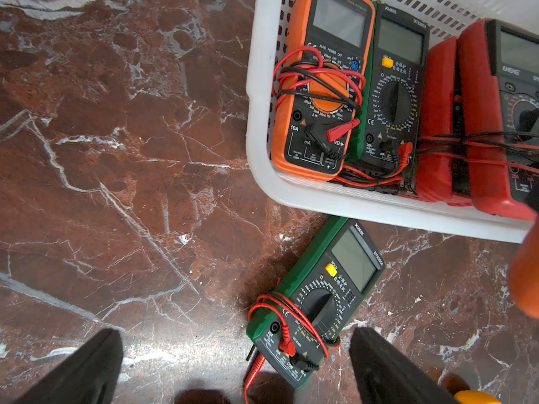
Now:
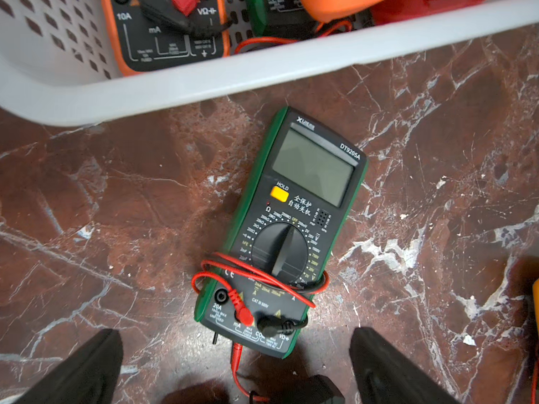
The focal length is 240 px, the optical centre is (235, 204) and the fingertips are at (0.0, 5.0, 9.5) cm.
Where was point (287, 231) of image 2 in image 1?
[329, 298]
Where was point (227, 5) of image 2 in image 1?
[348, 142]
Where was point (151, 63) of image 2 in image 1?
[298, 160]
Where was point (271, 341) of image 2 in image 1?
[294, 373]
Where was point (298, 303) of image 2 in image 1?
[319, 351]
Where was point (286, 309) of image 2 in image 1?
[310, 352]
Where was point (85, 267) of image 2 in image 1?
[172, 265]
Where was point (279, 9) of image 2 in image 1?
[371, 153]
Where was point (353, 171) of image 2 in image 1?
[375, 272]
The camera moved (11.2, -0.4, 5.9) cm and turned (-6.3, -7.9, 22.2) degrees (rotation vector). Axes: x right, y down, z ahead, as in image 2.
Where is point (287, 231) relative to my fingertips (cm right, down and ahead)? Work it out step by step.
Same point in image 1: (329, 298)
Lens distortion: small
Without the rotation = (329, 298) rotated by (6.3, 7.9, -22.2) degrees = (391, 225)
Disparity in x = 391 - 287 = 104 px
Pixels from centre = 391 - 235 = 156 px
Depth = (focal length × move right - pixels from centre × move ahead) / disparity = (240 × 11.2 - 156 × 5.9) / 104 = (2688 - 920.4) / 104 = 1767.6 / 104 = 17.0 cm
Right of the camera = (x - centre x) × depth / focal length = (287 - 235) × 17.0 / 240 = 3.7 cm
Down from the camera = (y - centre y) × depth / focal length = (231 - 204) × 17.0 / 240 = 1.9 cm
From the fingertips = (right, down, depth) - fingertips = (3.7, 1.9, 17.0) - (0.0, 5.0, 9.5) = (3.7, -3.1, 7.5) cm
Between the fingers? no
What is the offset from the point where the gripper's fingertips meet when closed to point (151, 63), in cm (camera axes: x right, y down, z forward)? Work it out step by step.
Same point in image 1: (298, 160)
Lens distortion: small
Without the rotation = (298, 160) rotated by (6.3, 7.9, -22.2) degrees = (308, 101)
Disparity in x = 308 - 151 = 157 px
Pixels from centre = 308 - 235 = 73 px
Depth = (focal length × move right - pixels from centre × move ahead) / disparity = (240 × 11.2 - 73 × 5.9) / 157 = (2688 - 430.7) / 157 = 2257.3 / 157 = 14.4 cm
Right of the camera ≈ -5.0 cm
Down from the camera ≈ -8.0 cm
From the fingertips = (right, down, depth) - fingertips = (-5.0, -8.0, 14.4) - (0.0, 5.0, 9.5) = (-5.0, -13.0, 4.9) cm
Between the fingers? no
